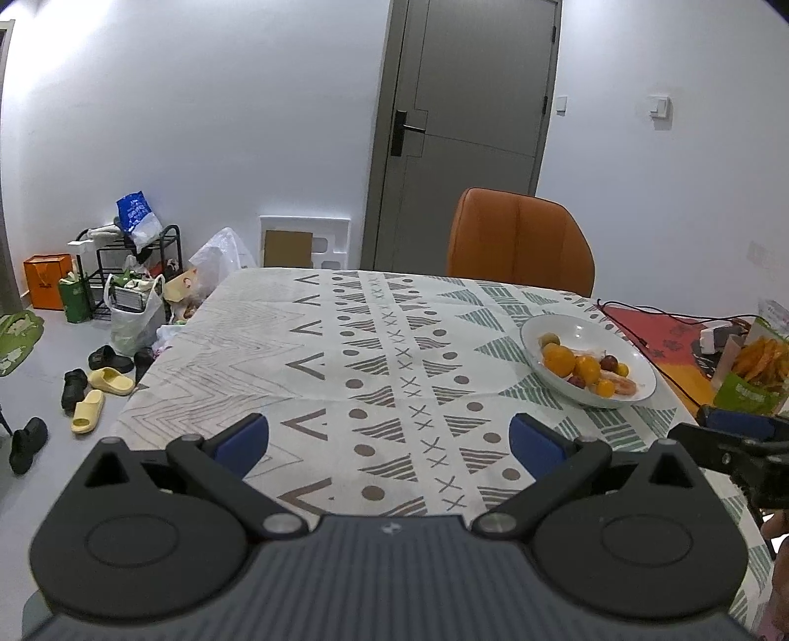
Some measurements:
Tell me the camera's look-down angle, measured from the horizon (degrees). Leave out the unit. 28
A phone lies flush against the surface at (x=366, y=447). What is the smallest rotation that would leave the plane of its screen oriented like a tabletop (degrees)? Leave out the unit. 0
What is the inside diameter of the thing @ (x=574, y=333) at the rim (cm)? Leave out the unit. 19.0
